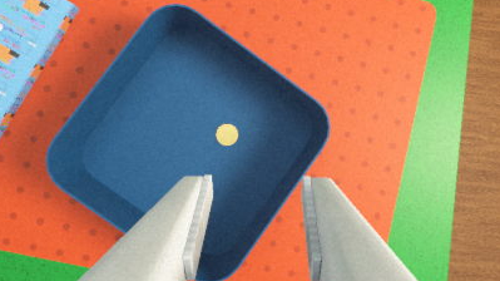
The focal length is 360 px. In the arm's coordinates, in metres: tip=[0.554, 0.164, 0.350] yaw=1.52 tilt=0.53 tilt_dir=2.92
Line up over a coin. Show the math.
Coin: pixel (227, 134)
Going straight down, the gripper lands at: (240, 146)
Offset right in the picture ≈ -0.014 m
Offset up in the picture ≈ 0.012 m
Picture right, in the arm's axes = (cos(yaw), sin(yaw)) = (cos(1.52), sin(1.52)) = (0.051, 0.999)
Picture up, in the arm's axes = (-sin(yaw), cos(yaw)) = (-0.999, 0.051)
Move = offset right · picture right + offset up · picture up = -0.014 · (0.051, 0.999) + 0.012 · (-0.999, 0.051) = (-0.013, -0.013) m
Target = tip + move = (0.554, 0.164) + (-0.013, -0.013) = (0.541, 0.151) m
Distance to move = √((-0.013)² + (-0.013)²) = 0.018 m
Lined up to begin with (within 0.02 m)? 0.018 < 0.02, so yes
